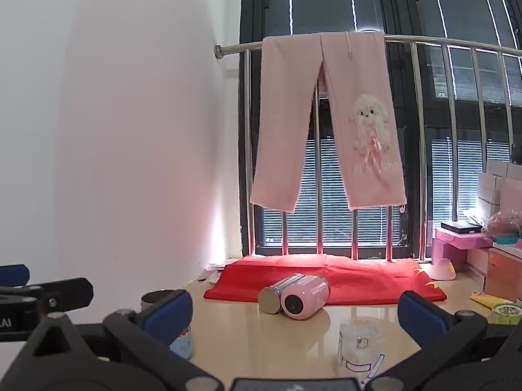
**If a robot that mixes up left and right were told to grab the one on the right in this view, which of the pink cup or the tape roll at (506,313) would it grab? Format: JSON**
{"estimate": "the pink cup"}

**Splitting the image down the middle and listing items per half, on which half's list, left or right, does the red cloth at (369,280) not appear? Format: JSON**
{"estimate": "left"}

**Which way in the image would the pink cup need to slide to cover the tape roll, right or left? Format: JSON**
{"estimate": "right"}

